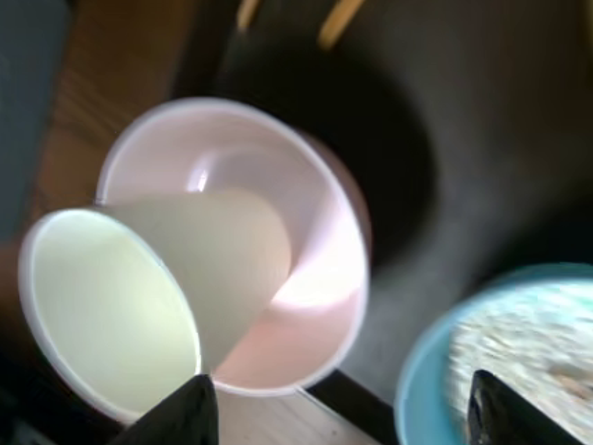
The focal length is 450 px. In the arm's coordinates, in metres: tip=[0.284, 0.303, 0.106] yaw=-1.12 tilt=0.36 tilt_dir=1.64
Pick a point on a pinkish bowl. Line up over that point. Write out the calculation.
Pinkish bowl: at (309, 237)
Where the gripper would land: (419, 257)
Error right in the image ≈ -0.050 m
Error up in the image ≈ 0.005 m
Image right, in the arm's axes = (cos(yaw), sin(yaw)) = (cos(-1.12), sin(-1.12)) = (0.436, -0.900)
Image up, in the arm's axes = (-sin(yaw), cos(yaw)) = (0.900, 0.436)
Move = error right × image right + error up × image up = -0.050 × (0.436, -0.900) + 0.005 × (0.900, 0.436) = (-0.017, 0.047) m
New position = tip + move = (0.284, 0.303) + (-0.017, 0.047) = (0.267, 0.350) m
Distance to move = √((-0.017)² + 0.047²) = 0.050 m
Lined up already (within 0.02 m)? 0.050 ≥ 0.02, so no
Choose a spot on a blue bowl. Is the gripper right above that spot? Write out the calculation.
Blue bowl: at (419, 402)
Where the gripper would land: (419, 257)
Error right in the image ≈ 0.008 m
Error up in the image ≈ -0.052 m
Image right, in the arm's axes = (cos(yaw), sin(yaw)) = (cos(-1.12), sin(-1.12)) = (0.436, -0.900)
Image up, in the arm's axes = (-sin(yaw), cos(yaw)) = (0.900, 0.436)
Move = error right × image right + error up × image up = 0.008 × (0.436, -0.900) + (-0.052) × (0.900, 0.436) = (-0.043, -0.030) m
New position = tip + move = (0.284, 0.303) + (-0.043, -0.030) = (0.241, 0.273) m
Distance to move = √((-0.043)² + (-0.030)²) = 0.052 m
Lined up (within 0.02 m)? 0.052 ≥ 0.02, so no
